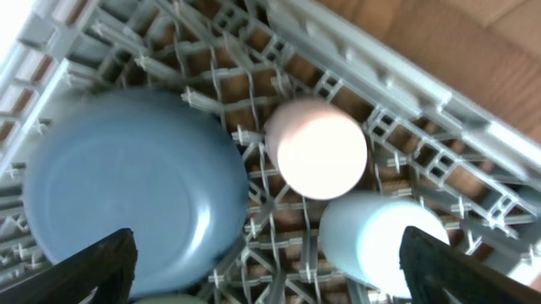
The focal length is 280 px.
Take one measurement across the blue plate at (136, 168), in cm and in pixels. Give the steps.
True size ~ 18.3 cm
Edges: (39, 147), (240, 231)
Apparent size = sqrt((240 - 39)**2 + (231 - 147)**2) = 218 px
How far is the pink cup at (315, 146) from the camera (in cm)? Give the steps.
True size ~ 5.7 cm
Edges: (289, 184), (342, 111)
Apparent size = sqrt((342 - 289)**2 + (184 - 111)**2) = 90 px
Depth = focal length * true size / apparent size = 280 * 5.7 / 90 = 17.7 cm
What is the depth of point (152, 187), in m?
0.216
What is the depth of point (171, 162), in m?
0.215
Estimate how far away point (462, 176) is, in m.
0.269
